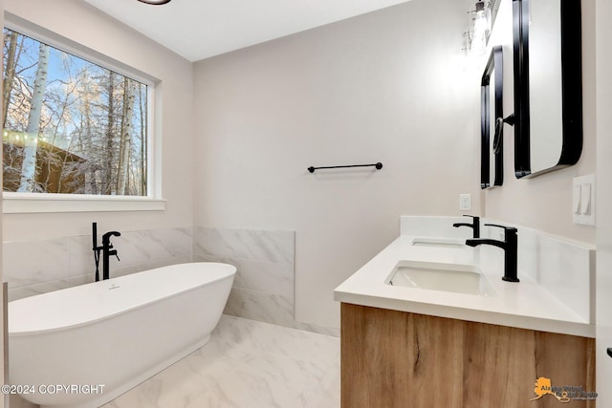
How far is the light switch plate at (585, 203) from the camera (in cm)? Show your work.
Endpoints: (583, 175), (583, 225)
Actual size ~ 11.4 cm
Size in pixels = 225 - 175 = 50 px
Focal length ~ 290 px
Depth = focal length * actual size / size in pixels = 290 * 11.4 / 50 = 66.1 cm
